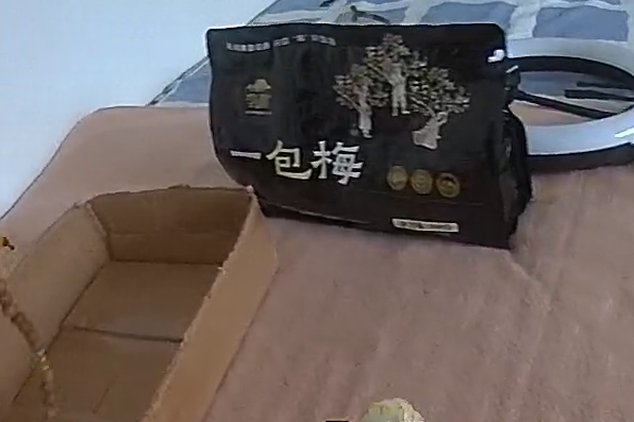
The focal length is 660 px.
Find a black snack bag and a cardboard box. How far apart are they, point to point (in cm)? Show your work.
Black snack bag: at (373, 125), depth ≈ 43.9 cm
Cardboard box: at (144, 289), depth ≈ 47.0 cm
Difference across the image ≈ 20.5 cm
Depth difference = 47.0 − 43.9 = 3.1 cm
Distance = √(difference across the image² + depth difference²) = √(20.5² + 3.1²) = 20.7 cm
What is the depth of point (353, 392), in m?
0.369
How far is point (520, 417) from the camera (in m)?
0.333
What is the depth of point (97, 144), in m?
0.669
